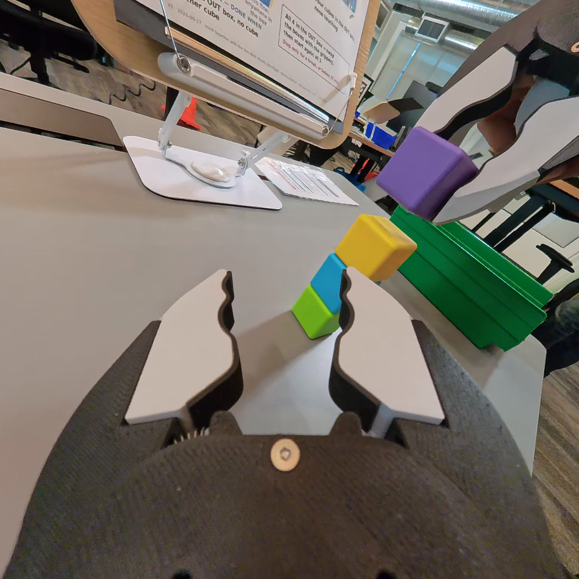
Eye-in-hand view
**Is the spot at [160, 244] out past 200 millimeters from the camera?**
Yes

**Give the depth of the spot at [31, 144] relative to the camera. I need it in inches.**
10.6 inches

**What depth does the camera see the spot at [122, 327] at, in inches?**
7.0 inches

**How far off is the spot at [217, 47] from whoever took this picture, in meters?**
0.228 meters

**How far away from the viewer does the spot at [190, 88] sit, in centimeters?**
24.2 centimeters

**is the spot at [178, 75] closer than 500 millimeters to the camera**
Yes

